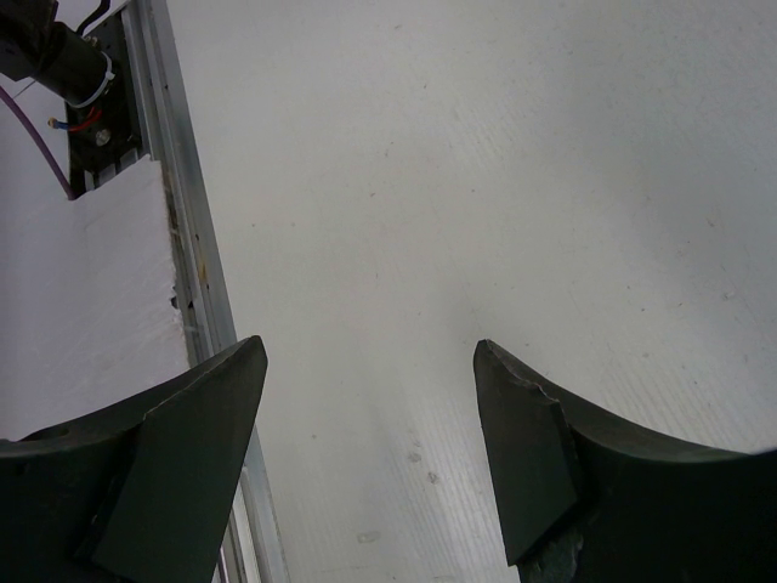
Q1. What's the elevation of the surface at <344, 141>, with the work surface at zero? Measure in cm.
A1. 0.0 cm

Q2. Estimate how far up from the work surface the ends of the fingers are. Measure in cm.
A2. 13.7 cm

